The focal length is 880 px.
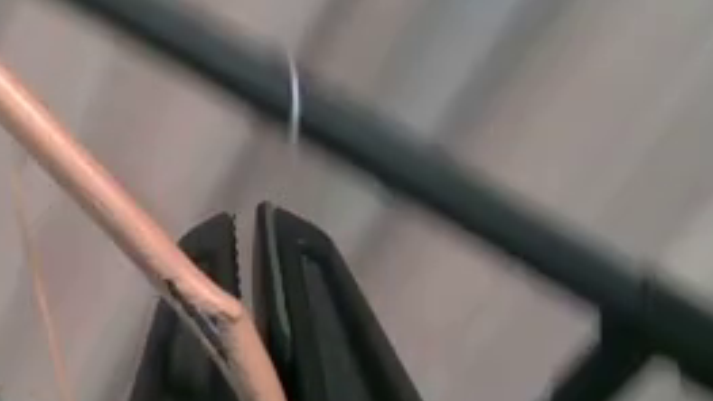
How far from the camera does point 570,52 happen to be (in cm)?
103.4

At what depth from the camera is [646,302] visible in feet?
1.125

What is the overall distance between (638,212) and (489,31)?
272mm

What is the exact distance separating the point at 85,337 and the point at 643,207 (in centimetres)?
73.1

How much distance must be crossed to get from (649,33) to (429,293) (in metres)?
0.376

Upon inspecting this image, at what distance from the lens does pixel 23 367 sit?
1217 millimetres

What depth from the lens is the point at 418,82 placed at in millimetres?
1043

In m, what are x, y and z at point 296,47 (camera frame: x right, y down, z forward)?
(-0.073, -0.173, 1.029)

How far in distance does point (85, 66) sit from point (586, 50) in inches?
22.60

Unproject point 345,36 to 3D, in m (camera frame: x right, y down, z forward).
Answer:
(-0.019, -0.183, 1.031)

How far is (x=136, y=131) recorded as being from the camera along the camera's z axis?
108.9 centimetres

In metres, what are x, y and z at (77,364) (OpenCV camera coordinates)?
(-0.401, 0.236, 1.210)

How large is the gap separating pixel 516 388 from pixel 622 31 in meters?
0.446

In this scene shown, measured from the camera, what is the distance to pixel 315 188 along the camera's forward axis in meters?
1.078

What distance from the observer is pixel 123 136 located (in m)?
1.086

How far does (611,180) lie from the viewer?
42.33 inches

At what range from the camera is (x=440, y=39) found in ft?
3.379
